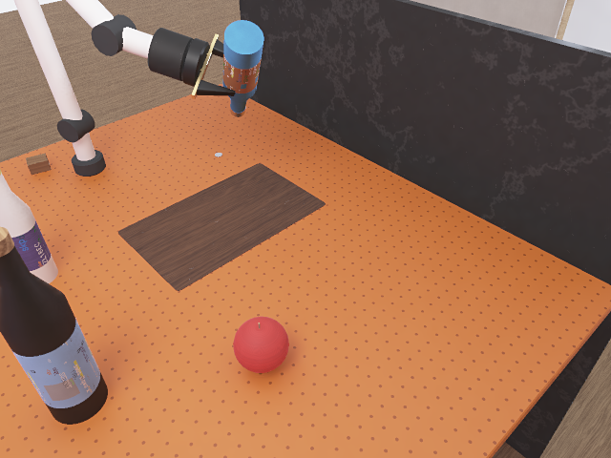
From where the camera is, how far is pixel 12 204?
78.6 cm

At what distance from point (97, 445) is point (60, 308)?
0.665ft

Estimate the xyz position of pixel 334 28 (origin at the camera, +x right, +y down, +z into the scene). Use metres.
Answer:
(0.070, -0.480, 1.211)

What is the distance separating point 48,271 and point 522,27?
143.56 inches

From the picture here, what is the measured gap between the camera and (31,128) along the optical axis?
2877 millimetres

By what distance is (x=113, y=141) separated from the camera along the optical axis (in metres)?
1.26

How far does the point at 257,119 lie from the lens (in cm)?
133.7

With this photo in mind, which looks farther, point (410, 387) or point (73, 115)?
point (73, 115)

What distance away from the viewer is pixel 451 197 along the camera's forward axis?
117.6cm

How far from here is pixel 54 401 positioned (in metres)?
0.64

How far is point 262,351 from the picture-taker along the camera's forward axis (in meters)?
0.69

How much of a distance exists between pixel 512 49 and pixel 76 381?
0.88m

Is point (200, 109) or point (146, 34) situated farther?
point (200, 109)

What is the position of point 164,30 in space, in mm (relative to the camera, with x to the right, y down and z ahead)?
(-235, -332, 846)

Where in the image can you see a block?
(38, 163)

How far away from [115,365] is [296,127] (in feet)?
2.52

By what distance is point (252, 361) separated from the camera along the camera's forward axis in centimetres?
69.6

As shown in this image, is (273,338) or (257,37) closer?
(273,338)
